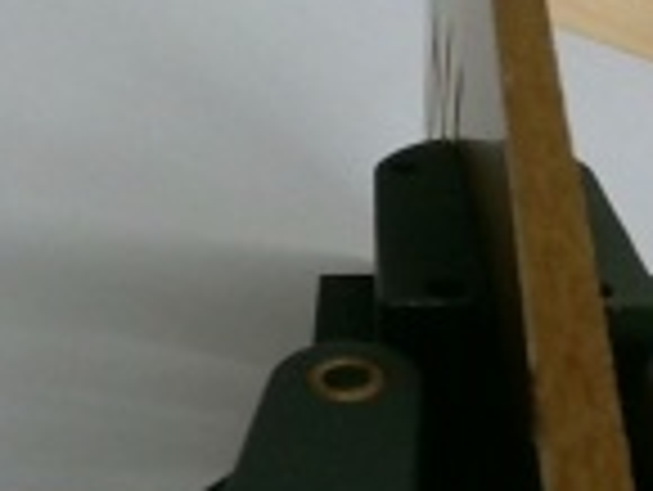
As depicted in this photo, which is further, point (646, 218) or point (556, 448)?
point (646, 218)

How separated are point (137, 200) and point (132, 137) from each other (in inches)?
0.68

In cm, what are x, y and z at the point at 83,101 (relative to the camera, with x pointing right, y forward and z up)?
(-5.4, 22.3, 3.3)

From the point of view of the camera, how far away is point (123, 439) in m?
0.18

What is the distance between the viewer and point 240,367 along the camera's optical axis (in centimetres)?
20.1

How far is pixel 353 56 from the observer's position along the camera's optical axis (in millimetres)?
268

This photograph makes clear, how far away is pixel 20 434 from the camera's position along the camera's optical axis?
17.7cm

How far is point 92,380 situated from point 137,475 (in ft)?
0.07

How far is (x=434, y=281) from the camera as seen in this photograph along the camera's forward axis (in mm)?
85

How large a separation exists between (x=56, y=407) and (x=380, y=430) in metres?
0.13

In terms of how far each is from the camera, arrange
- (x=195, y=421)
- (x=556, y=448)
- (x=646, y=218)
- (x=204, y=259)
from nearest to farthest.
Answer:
(x=556, y=448), (x=195, y=421), (x=204, y=259), (x=646, y=218)

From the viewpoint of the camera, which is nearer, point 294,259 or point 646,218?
point 294,259

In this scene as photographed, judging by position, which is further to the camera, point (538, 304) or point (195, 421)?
point (195, 421)

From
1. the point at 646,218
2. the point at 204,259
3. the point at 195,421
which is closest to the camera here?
the point at 195,421

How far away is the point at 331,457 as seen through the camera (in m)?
0.07

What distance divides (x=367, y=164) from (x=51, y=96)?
77 millimetres

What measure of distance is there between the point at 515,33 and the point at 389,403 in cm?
3.1

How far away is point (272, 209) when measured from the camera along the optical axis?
227mm

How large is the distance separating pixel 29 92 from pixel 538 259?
0.17 m

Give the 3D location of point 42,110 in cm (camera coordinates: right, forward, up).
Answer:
(-6.2, 21.7, 3.0)

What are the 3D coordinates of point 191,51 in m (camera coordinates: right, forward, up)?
(-0.033, 0.245, 0.049)

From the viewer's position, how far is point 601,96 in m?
0.30

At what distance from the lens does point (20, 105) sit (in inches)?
8.47
